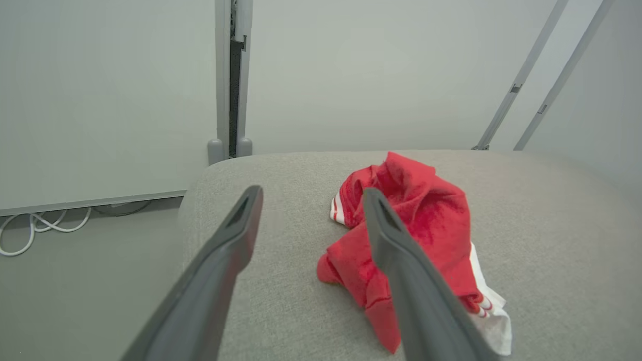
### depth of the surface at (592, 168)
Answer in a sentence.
The depth of the surface at (592, 168) is 29.4 inches.

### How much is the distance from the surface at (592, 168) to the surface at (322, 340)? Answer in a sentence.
In the real scene, the surface at (592, 168) and the surface at (322, 340) are separated by 39.2 inches, point to point.

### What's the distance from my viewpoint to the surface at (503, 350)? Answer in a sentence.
Along the camera's viewing axis, the surface at (503, 350) is 8.0 inches out.

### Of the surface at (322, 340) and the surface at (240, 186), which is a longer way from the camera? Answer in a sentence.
Ranking the surface at (322, 340) and the surface at (240, 186) by depth, the farther comes out as the surface at (240, 186).

